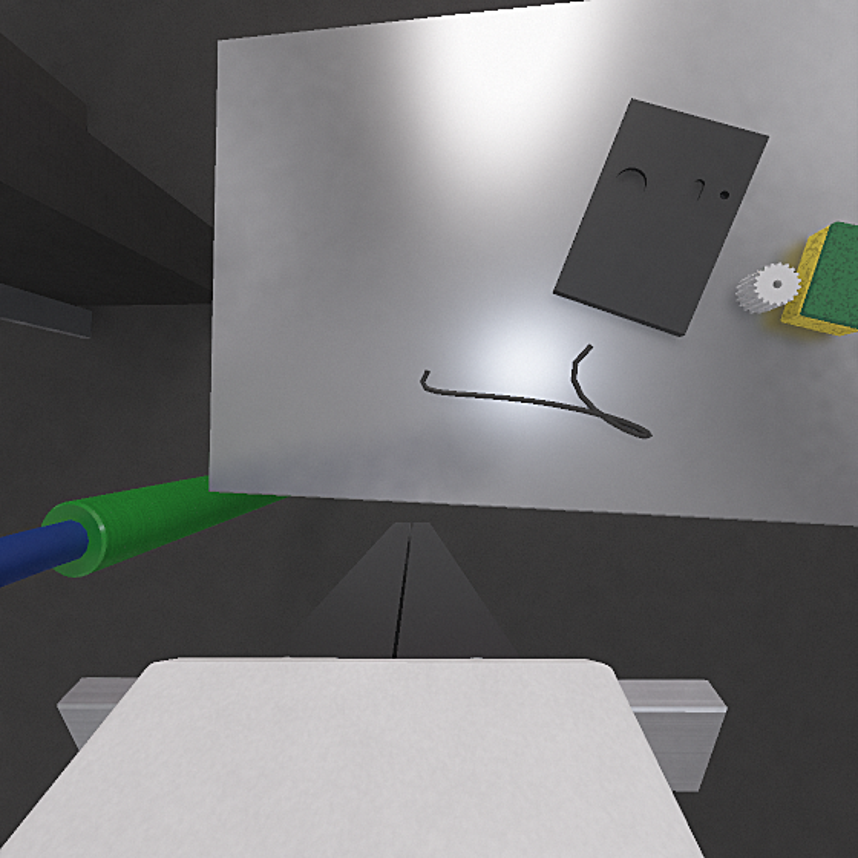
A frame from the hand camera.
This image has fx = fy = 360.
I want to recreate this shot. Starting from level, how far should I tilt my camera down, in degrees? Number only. 83
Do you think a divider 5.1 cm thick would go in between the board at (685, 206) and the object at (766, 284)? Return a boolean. false
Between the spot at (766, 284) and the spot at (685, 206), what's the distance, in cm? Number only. 10.5
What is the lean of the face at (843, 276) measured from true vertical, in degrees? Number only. 90
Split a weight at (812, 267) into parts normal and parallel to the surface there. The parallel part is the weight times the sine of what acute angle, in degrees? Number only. 88
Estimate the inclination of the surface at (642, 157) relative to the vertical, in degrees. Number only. 90
